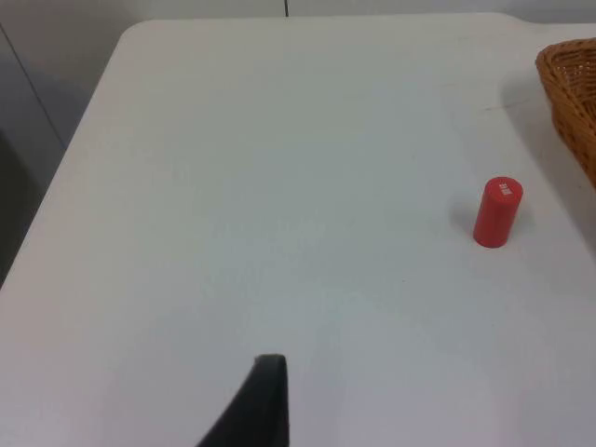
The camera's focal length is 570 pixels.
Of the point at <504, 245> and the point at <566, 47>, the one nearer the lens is the point at <504, 245>.
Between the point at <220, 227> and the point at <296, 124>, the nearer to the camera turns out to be the point at <220, 227>.
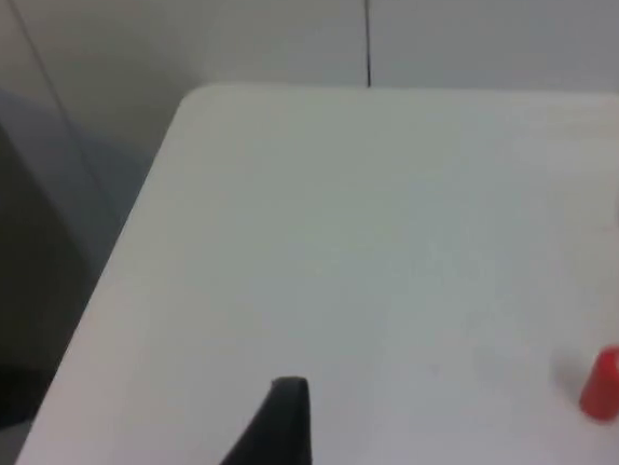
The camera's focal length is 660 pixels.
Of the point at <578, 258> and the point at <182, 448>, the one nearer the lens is the point at <182, 448>.
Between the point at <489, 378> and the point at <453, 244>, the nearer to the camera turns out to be the point at <489, 378>.
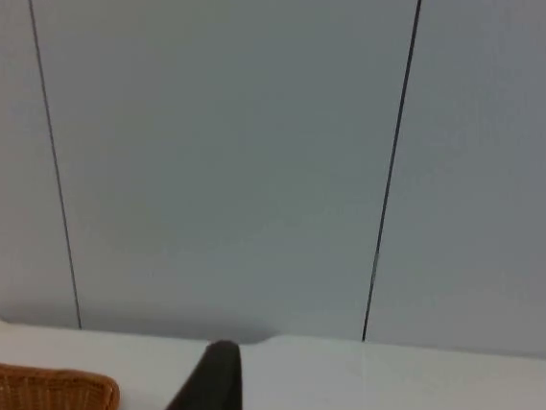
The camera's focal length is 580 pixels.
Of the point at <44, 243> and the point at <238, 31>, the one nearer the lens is the point at <238, 31>.
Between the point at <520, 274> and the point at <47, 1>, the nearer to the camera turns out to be the point at <47, 1>.
